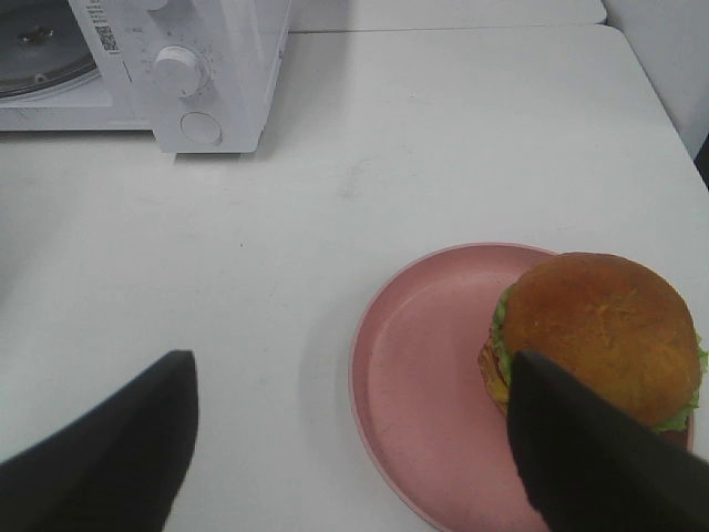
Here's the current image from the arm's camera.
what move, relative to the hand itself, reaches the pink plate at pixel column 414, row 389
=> Travel 4.5 centimeters right, 14.9 centimeters down and 20.8 centimeters forward.
